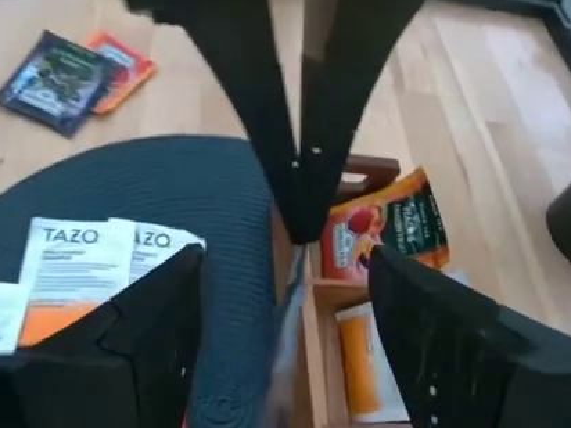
Need depth of the surface at (306, 93) from the camera. Measure in cm. Answer: That's 11.8 centimeters.
Which one is less deep in the scene, the surface at (482, 385) or the surface at (354, 353)? Answer: It's the surface at (482, 385).
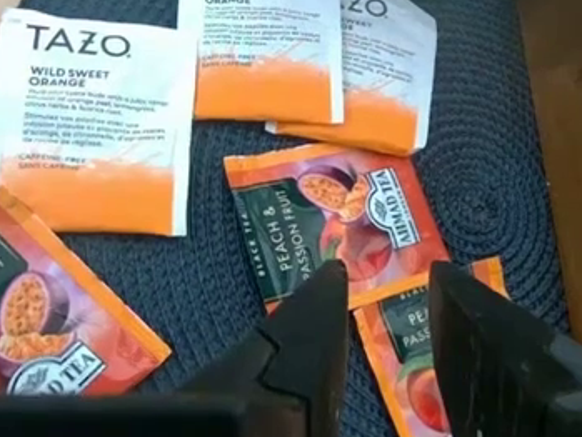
Need depth of the surface at (235, 190) from the camera. Measure in cm. Answer: That's 20.1 centimeters.
Which one is less deep in the scene, the surface at (546, 44) or the surface at (279, 109)? Answer: It's the surface at (279, 109).
